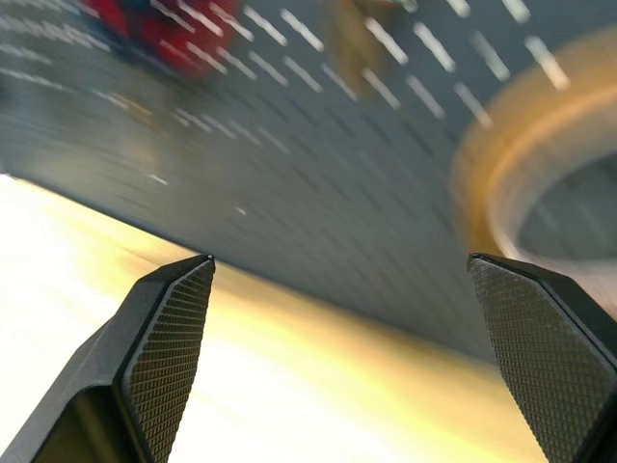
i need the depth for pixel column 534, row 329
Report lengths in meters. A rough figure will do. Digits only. 0.08
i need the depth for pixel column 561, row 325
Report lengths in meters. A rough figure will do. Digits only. 0.07
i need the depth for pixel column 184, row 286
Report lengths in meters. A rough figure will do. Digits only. 0.08
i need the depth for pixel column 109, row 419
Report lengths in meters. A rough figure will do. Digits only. 0.06
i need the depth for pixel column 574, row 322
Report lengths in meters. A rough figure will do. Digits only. 0.07
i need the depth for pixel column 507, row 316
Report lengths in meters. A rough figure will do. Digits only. 0.09
